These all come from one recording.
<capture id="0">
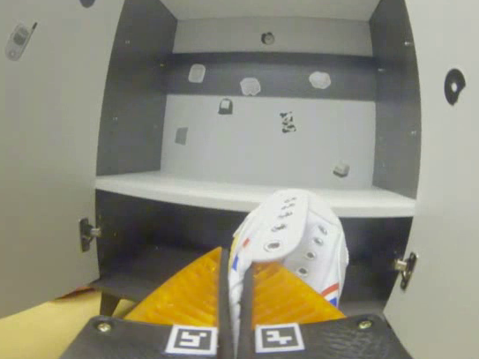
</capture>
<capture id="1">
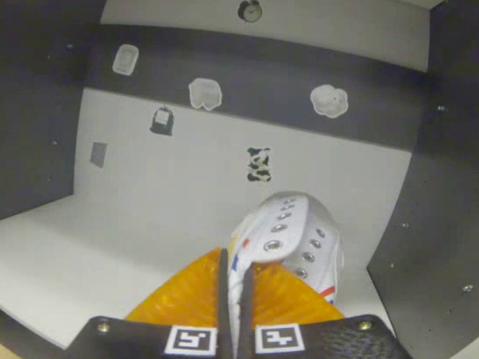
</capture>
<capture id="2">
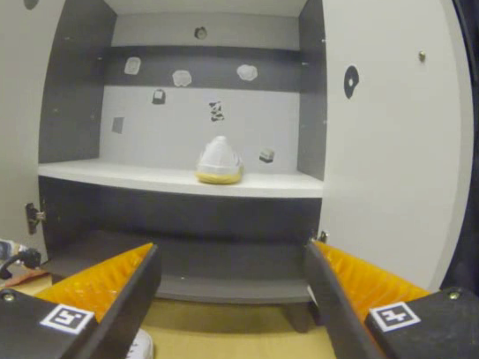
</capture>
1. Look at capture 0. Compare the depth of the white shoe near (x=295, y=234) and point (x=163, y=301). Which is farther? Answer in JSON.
{"estimate": "white shoe near (x=295, y=234)"}
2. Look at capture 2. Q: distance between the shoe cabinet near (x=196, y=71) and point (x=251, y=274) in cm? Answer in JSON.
{"estimate_cm": 52.6}
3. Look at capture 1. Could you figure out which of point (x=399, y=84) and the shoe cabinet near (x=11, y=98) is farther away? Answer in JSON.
{"estimate": "point (x=399, y=84)"}
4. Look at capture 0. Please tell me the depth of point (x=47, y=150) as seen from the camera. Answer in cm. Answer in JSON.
{"estimate_cm": 29.5}
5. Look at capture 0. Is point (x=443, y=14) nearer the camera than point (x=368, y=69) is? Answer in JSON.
{"estimate": true}
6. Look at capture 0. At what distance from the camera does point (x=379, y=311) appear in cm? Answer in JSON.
{"estimate_cm": 35.0}
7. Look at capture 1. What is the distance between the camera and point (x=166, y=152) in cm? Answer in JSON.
{"estimate_cm": 38.3}
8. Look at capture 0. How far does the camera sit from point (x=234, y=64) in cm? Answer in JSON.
{"estimate_cm": 61.1}
